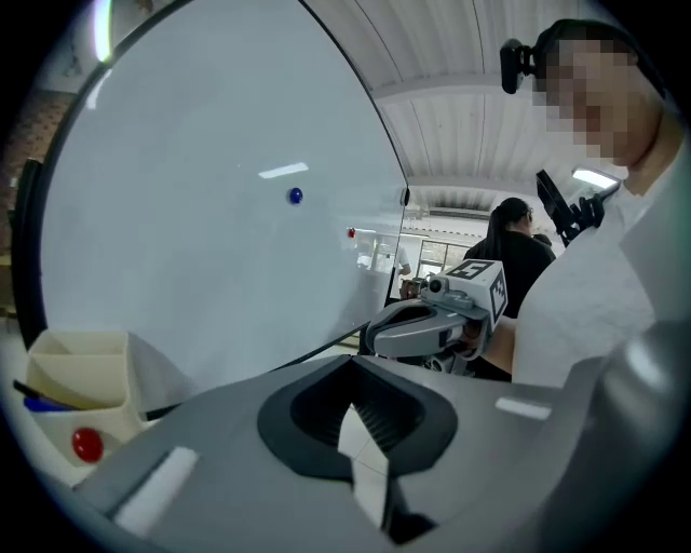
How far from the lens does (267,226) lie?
260 mm

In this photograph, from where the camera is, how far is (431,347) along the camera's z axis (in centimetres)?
13.7

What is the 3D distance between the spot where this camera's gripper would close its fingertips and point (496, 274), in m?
0.18

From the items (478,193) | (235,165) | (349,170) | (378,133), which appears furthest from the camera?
(478,193)

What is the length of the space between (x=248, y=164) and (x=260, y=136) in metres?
0.06

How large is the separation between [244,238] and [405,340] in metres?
0.26

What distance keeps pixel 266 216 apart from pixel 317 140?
219 mm

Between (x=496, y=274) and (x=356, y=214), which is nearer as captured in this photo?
(x=496, y=274)

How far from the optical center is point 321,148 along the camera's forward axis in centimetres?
31.5

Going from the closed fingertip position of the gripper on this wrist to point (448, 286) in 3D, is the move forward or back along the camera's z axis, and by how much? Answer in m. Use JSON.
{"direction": "forward", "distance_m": 0.078}

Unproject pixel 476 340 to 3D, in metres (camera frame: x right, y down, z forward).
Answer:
(0.147, 0.074, 0.150)

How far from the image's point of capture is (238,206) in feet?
0.68

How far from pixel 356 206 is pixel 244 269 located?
394mm

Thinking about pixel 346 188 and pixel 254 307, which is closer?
pixel 254 307

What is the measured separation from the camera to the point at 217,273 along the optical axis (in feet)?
0.67

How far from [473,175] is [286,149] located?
10.318ft

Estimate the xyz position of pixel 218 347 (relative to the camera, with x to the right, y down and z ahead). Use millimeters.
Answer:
(-213, 119, 216)

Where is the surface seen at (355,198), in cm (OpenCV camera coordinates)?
(2.6, -24.6, 48.7)

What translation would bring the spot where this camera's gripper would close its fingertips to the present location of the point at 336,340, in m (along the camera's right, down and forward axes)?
(-0.049, 0.185, 0.460)

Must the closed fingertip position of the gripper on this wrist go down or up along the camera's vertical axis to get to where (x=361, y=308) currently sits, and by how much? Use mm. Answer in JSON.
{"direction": "down", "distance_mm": 91}

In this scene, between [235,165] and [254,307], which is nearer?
[235,165]

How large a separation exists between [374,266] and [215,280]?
62.6cm

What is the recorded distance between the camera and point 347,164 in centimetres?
41.1

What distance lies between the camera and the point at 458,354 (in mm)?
162

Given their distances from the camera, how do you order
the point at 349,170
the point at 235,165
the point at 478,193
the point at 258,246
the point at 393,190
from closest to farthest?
1. the point at 235,165
2. the point at 258,246
3. the point at 349,170
4. the point at 393,190
5. the point at 478,193

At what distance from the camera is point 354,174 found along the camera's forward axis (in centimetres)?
45.4

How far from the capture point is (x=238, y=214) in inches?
8.28
